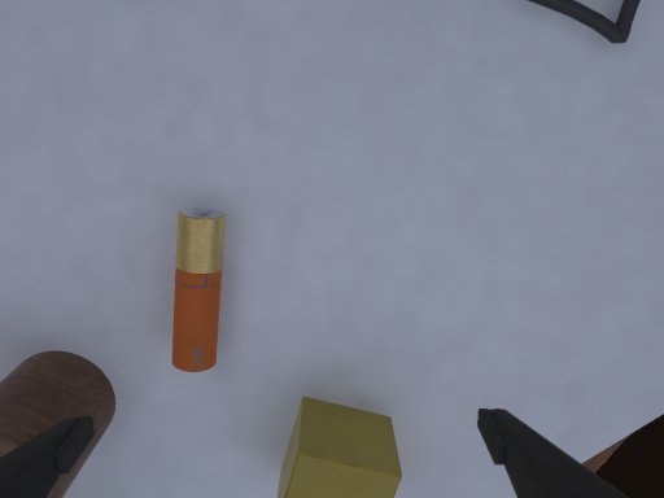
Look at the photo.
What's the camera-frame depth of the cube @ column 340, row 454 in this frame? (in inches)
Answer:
Estimated at 9 in.
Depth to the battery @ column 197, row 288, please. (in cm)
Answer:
About 22 cm.
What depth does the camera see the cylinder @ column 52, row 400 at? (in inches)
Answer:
About 9 in.
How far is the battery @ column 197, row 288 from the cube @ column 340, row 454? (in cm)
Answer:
About 9 cm, straight-line.
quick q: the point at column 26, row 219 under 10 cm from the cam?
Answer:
no
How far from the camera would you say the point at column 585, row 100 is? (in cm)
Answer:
I'd estimate 22 cm.
